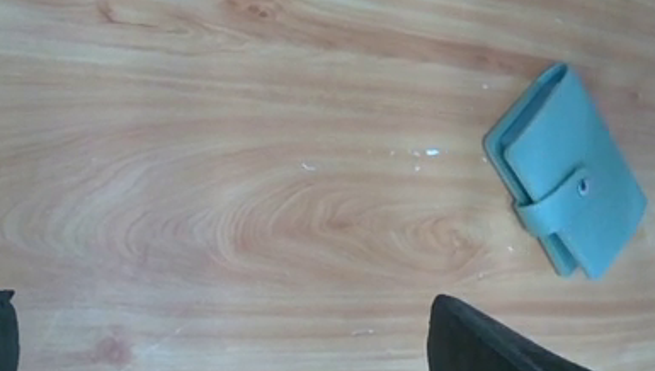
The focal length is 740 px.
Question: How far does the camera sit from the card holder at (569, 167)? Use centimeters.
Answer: roughly 44 cm

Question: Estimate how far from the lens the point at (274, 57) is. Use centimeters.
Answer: roughly 35 cm

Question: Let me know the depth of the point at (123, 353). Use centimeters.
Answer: roughly 30 cm

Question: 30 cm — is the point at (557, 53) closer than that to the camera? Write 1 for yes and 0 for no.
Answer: 0

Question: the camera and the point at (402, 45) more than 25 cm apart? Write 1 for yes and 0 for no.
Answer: 1

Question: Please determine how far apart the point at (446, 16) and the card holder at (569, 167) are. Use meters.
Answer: roughly 0.11 m

